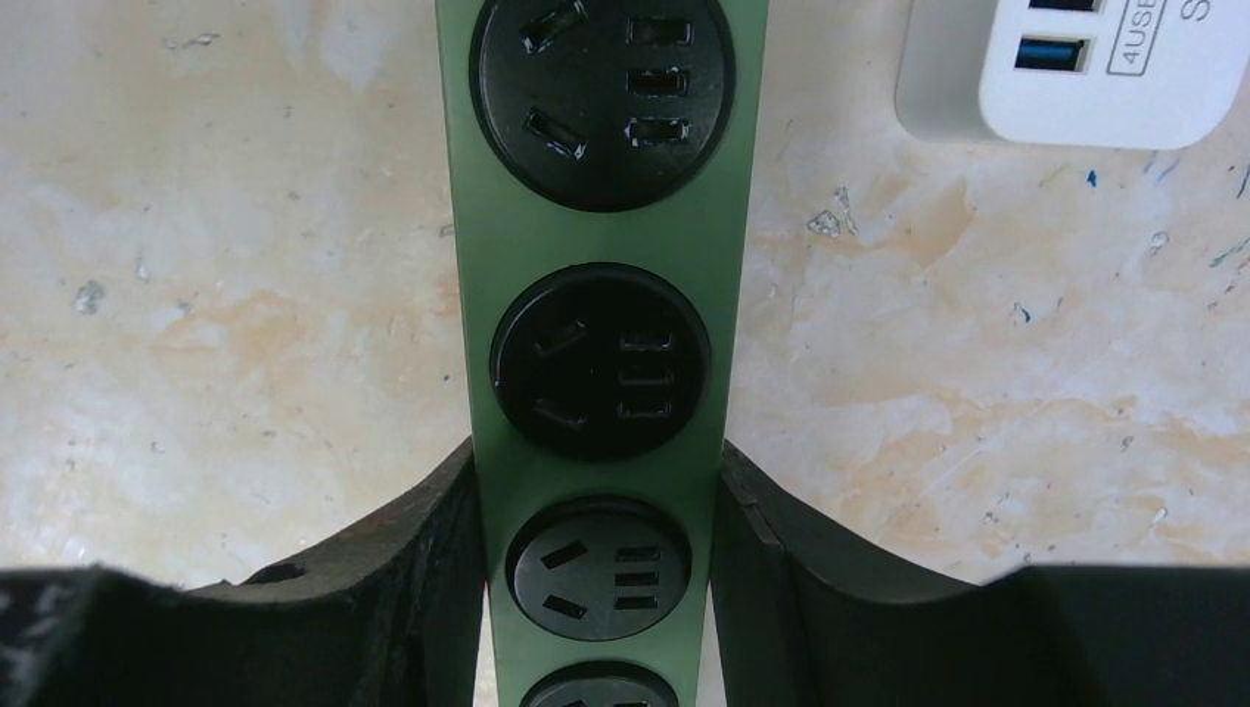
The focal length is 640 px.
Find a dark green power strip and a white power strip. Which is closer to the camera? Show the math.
Dark green power strip: pixel (600, 89), depth ≈ 8.6 cm
White power strip: pixel (1056, 72), depth ≈ 11.0 cm
Compare the depths: 8.6 < 11.0
Closer: dark green power strip
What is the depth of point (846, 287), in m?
0.154
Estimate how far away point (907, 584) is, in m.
0.066
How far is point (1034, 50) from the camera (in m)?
0.111
